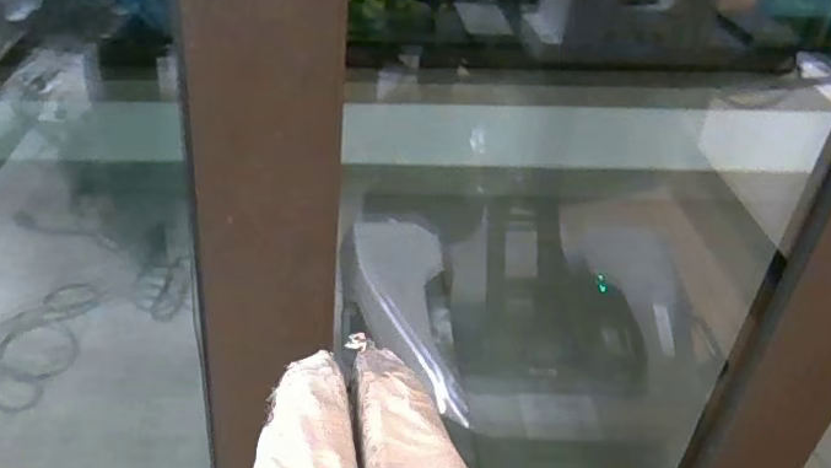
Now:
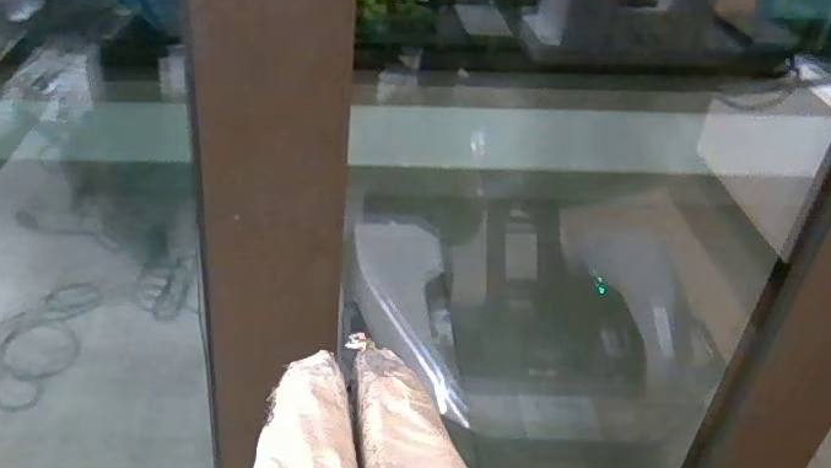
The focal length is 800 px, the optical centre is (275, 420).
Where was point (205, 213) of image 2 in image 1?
[204, 212]
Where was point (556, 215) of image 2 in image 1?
[556, 213]
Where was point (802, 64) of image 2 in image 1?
[806, 62]
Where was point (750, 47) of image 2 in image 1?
[751, 44]
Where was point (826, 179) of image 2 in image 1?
[825, 176]
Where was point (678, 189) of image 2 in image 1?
[678, 186]
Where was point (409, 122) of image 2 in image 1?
[408, 119]
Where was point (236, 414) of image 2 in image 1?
[234, 415]
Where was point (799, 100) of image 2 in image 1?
[801, 96]
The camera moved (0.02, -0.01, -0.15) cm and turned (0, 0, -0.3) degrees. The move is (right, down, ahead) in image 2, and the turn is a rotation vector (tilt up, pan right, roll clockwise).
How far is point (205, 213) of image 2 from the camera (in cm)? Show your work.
Match in image 1: (204, 212)
Lens distortion: small
Without the rotation = (204, 212) rotated by (0, 0, 0.3) degrees = (205, 212)
Disparity in y = 212 − 213 = -1 px, too small to triangulate
Estimated depth ≈ 46.1 cm
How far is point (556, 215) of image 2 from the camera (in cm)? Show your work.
Match in image 1: (556, 213)
Lens distortion: small
Without the rotation = (556, 213) rotated by (0, 0, 0.3) degrees = (557, 214)
Disparity in x = 557 − 556 = 1 px, too small to triangulate
Estimated depth ≈ 51.2 cm
